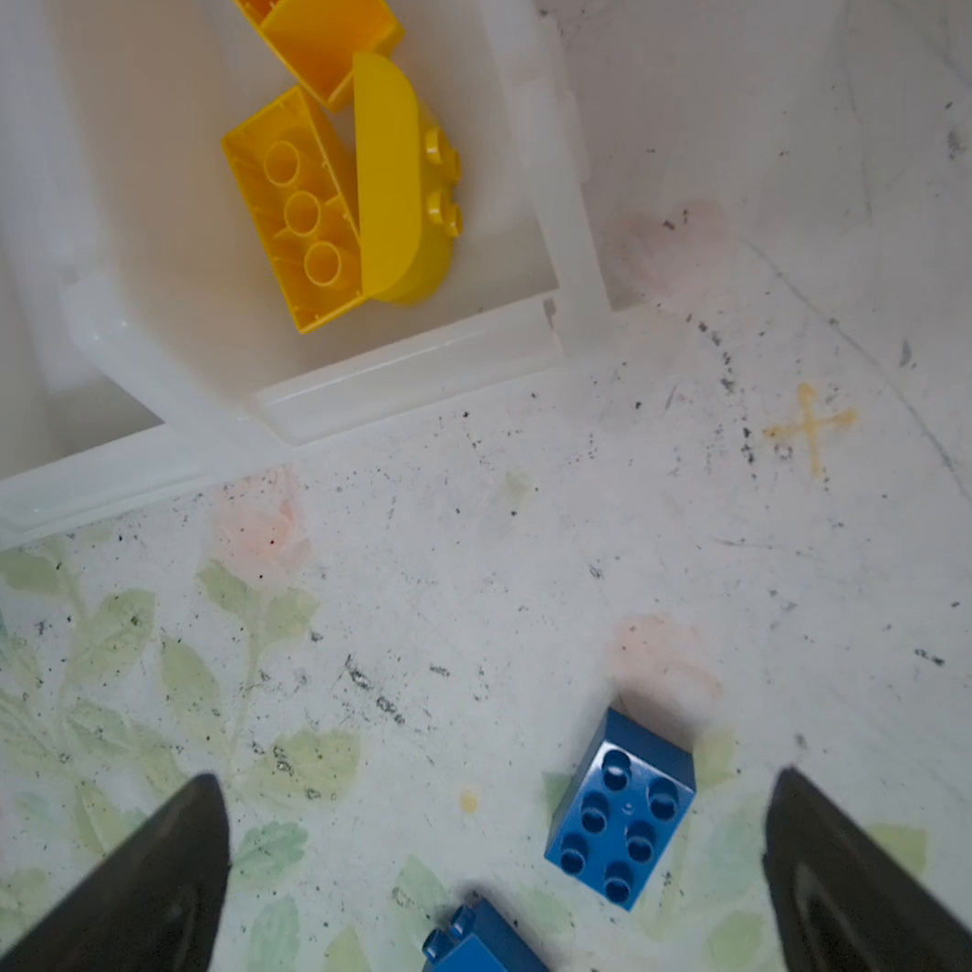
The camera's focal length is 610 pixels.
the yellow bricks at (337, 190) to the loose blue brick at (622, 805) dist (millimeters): 207
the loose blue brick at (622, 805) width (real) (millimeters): 35
